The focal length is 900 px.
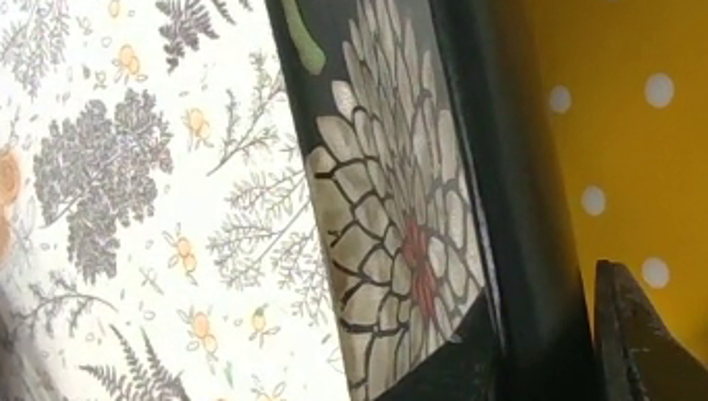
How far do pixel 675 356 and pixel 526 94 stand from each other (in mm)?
36

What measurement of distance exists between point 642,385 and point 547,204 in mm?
27

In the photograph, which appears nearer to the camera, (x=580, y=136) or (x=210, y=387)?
(x=580, y=136)

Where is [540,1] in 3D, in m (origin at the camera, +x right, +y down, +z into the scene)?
(0.048, -0.052, 0.228)

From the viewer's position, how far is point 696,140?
0.202 m

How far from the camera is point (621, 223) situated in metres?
0.221

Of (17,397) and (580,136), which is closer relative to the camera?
(580,136)

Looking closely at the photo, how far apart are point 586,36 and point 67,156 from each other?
35.3 cm

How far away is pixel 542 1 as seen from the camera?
228 mm

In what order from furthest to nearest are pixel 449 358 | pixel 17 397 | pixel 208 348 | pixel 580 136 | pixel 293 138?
pixel 17 397, pixel 208 348, pixel 293 138, pixel 580 136, pixel 449 358

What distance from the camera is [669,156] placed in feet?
0.683

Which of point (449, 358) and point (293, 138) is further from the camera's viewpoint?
point (293, 138)

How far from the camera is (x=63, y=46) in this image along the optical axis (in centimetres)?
50.1

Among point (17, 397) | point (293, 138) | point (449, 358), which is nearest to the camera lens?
point (449, 358)

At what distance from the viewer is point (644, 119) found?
212mm

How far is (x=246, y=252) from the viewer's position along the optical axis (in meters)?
0.412

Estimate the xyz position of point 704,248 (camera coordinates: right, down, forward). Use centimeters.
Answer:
(8.3, 1.2, 20.4)

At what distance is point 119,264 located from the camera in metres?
0.487

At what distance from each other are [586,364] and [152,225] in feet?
1.222

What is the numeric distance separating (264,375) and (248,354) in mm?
13

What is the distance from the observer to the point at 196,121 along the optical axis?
42.5cm

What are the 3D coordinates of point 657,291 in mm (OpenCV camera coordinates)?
(75, 23, 216)

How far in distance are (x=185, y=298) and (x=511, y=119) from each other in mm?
358
